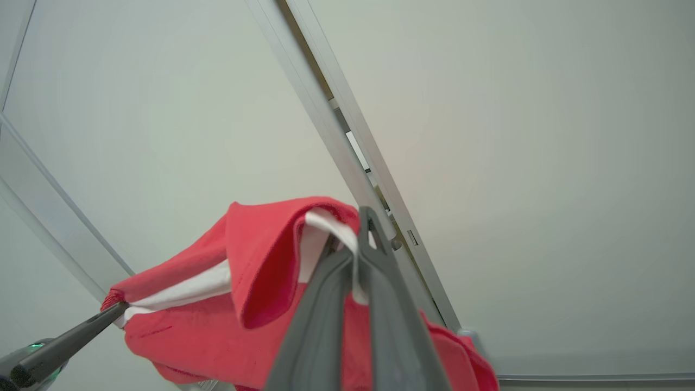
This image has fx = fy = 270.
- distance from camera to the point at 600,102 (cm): 32.5
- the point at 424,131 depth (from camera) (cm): 41.3
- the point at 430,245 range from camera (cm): 50.2
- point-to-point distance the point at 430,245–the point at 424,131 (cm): 21.5
